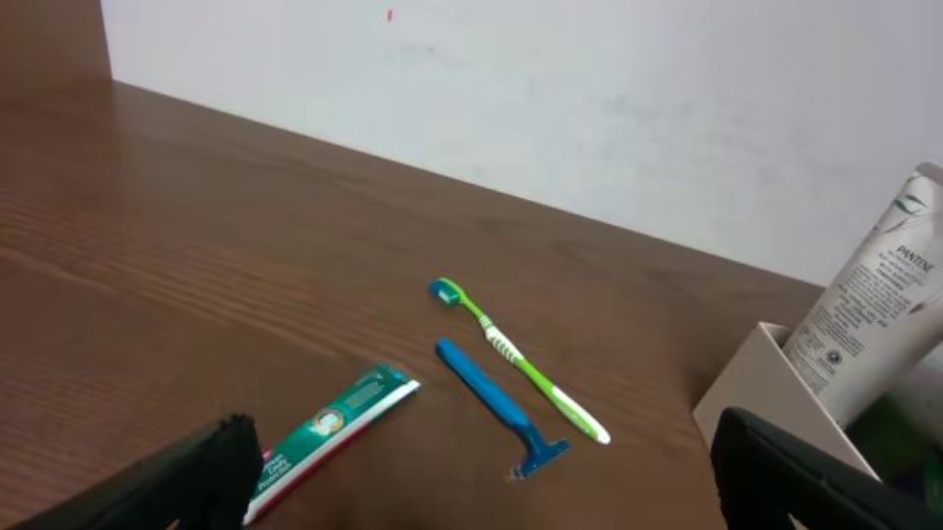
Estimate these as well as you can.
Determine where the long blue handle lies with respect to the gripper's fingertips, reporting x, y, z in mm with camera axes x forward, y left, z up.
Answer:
(203, -20, -56)
